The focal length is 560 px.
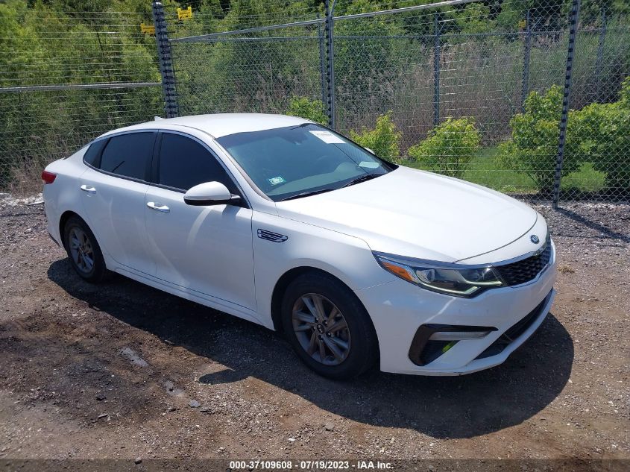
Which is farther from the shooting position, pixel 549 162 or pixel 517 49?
pixel 517 49

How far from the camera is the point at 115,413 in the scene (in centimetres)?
352

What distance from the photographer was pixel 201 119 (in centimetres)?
492

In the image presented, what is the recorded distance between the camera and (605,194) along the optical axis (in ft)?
24.6

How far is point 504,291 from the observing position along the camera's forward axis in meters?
3.26

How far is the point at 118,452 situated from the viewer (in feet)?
10.4

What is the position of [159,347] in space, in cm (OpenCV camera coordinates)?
(-120, 87, 434)

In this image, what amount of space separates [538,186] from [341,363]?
5240 millimetres

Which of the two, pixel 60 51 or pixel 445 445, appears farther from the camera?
pixel 60 51

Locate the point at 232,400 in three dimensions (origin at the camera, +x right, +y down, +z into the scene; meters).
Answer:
(-0.53, 1.05, 3.59)

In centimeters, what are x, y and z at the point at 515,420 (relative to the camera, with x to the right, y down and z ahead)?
(117, 108, 325)

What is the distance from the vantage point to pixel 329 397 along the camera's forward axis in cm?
356

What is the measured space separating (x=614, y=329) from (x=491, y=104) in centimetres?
586

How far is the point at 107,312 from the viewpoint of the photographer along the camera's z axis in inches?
198

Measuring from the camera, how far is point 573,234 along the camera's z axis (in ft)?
20.8

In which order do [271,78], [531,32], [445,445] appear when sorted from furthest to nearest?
[271,78]
[531,32]
[445,445]

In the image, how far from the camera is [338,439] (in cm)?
317

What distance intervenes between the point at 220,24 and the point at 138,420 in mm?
12141

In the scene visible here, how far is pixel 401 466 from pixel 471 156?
5923 mm

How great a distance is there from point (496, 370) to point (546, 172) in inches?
179

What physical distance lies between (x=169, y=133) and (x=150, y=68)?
25.6ft

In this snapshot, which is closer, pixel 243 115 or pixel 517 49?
pixel 243 115

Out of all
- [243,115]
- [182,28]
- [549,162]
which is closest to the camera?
[243,115]
